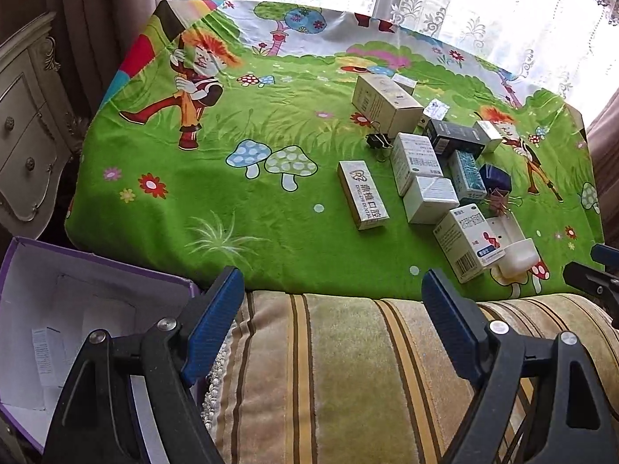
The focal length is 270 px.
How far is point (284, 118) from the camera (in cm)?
35.2
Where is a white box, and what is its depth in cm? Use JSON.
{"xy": [428, 198], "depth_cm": 25.3}
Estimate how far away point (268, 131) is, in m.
0.332
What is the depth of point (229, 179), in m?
0.271
